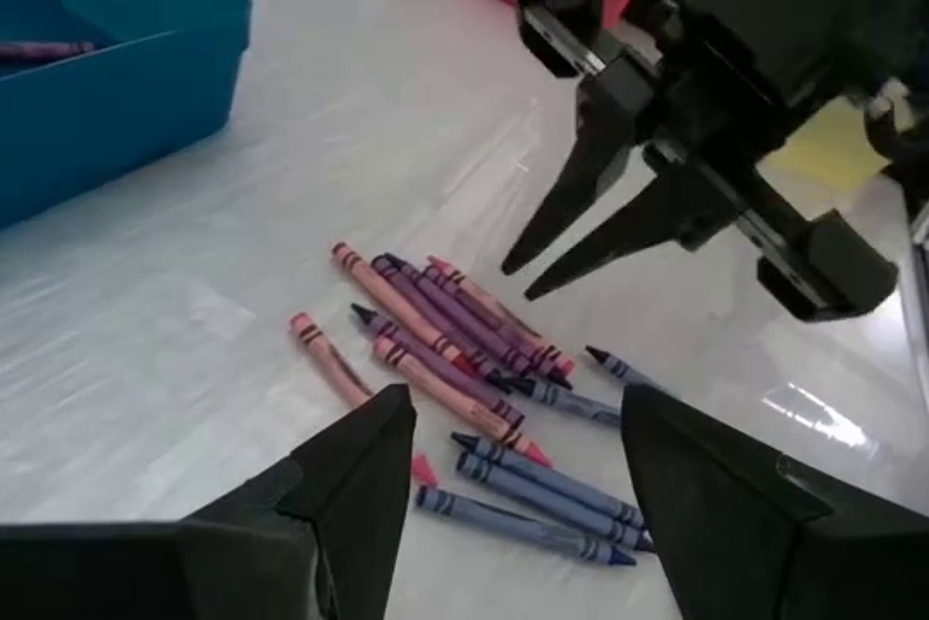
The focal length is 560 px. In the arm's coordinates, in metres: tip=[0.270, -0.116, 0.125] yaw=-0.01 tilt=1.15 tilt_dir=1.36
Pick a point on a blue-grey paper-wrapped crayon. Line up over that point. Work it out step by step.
Blue-grey paper-wrapped crayon: at (554, 536)
Spot straight below the gripper: (359, 587)
Gap right in the picture ≈ 0.070 m
Gap up in the picture ≈ 0.024 m
Picture right, in the arm's axes = (cos(yaw), sin(yaw)) = (cos(-0.01), sin(-0.01)) = (1.000, -0.010)
Picture up, in the arm's axes = (-sin(yaw), cos(yaw)) = (0.010, 1.000)
Move = gap right · picture right + gap up · picture up = 0.070 · (1.000, -0.010) + 0.024 · (0.010, 1.000) = (0.070, 0.023) m
Target = tip + move = (0.270, -0.116) + (0.070, 0.023) = (0.340, -0.093) m
Length of the move = √(0.070² + 0.023²) = 0.074 m
Already lined up (within 0.02 m)? 0.074 ≥ 0.02, so no
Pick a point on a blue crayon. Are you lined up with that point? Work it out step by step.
Blue crayon: at (520, 465)
Spot straight below the gripper: (359, 587)
Gap right in the picture ≈ 0.055 m
Gap up in the picture ≈ 0.049 m
Picture right, in the arm's axes = (cos(yaw), sin(yaw)) = (cos(-0.01), sin(-0.01)) = (1.000, -0.010)
Picture up, in the arm's axes = (-sin(yaw), cos(yaw)) = (0.010, 1.000)
Move = gap right · picture right + gap up · picture up = 0.055 · (1.000, -0.010) + 0.049 · (0.010, 1.000) = (0.055, 0.048) m
Target = tip + move = (0.270, -0.116) + (0.055, 0.048) = (0.325, -0.068) m
Length of the move = √(0.055² + 0.048²) = 0.073 m
Lined up (within 0.02 m)? 0.073 ≥ 0.02, so no
